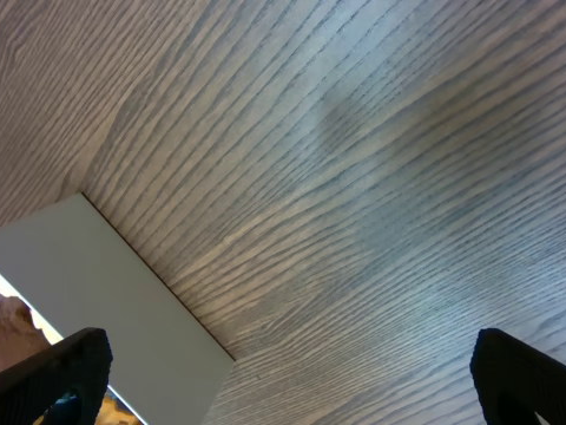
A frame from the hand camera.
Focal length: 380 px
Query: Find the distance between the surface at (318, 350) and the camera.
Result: 29.7 cm
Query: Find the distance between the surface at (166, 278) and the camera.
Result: 31.3 cm
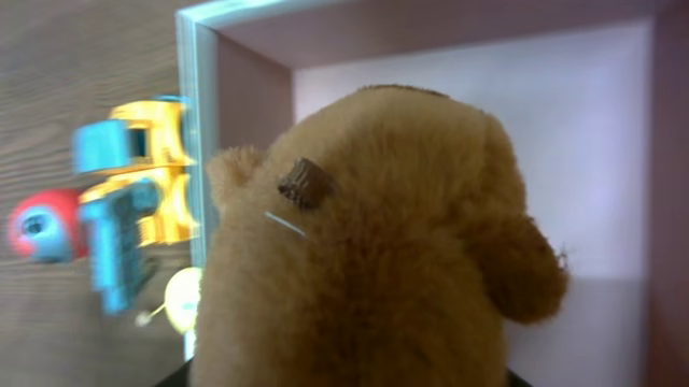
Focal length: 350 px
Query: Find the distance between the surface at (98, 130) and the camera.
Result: 19.9 cm
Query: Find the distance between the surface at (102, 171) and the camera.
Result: 20.4 cm
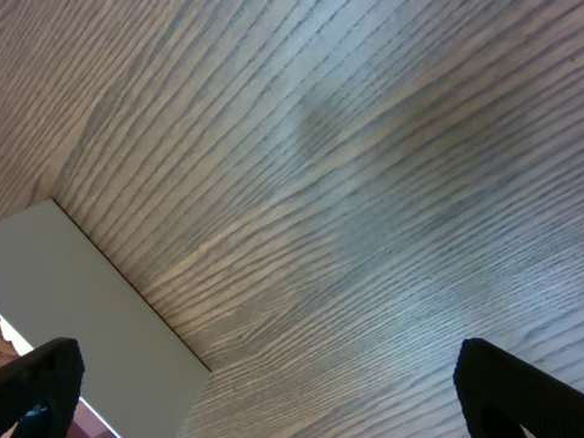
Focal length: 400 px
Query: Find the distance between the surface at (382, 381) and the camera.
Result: 28.9 cm
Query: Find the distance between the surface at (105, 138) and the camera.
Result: 26.3 cm
